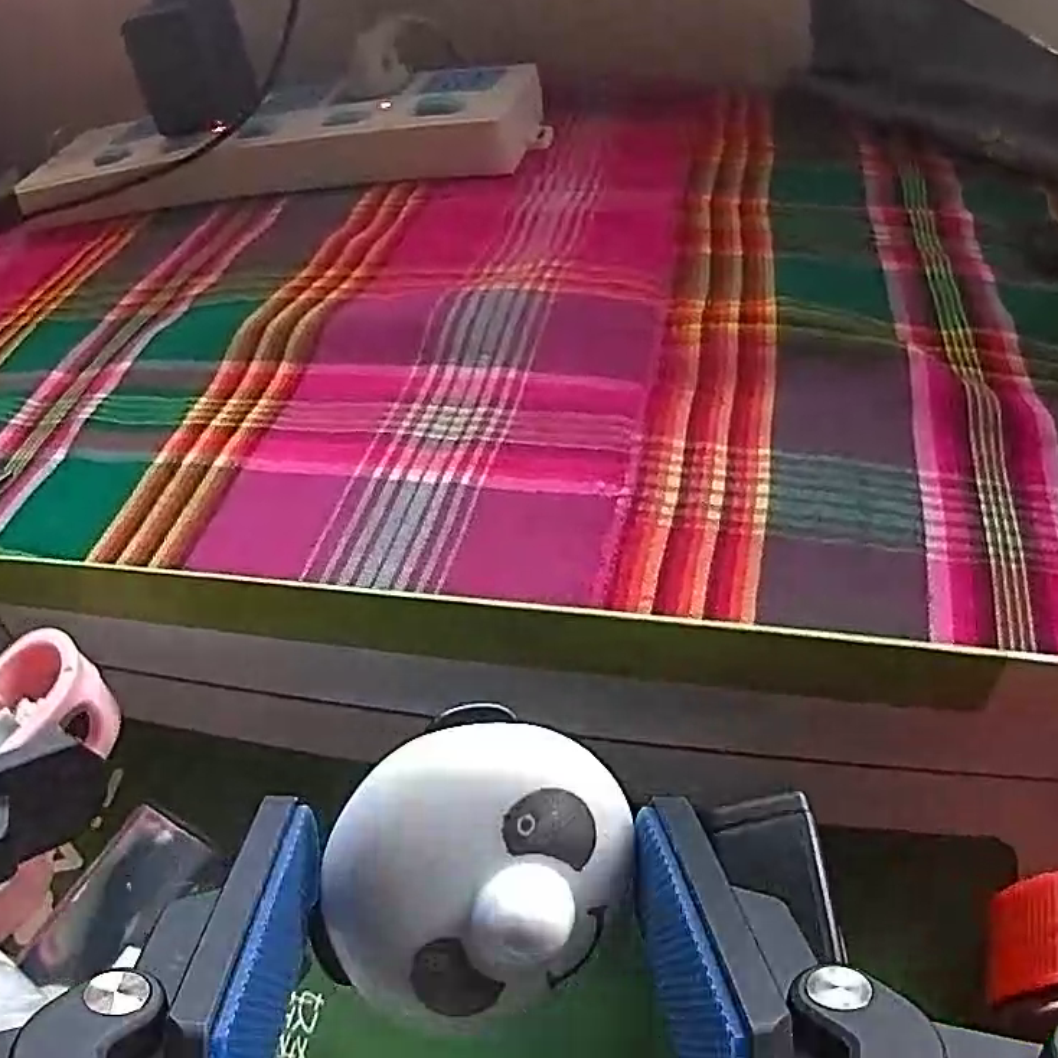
Question: Moving the plaid cloth at (747,356) away from the photo's centre by pulling: which side is the puller on, left or right?
Answer: right

Question: If you stood in front of the camera looking at it, would the box at (299,675) be on your right?
Answer: yes

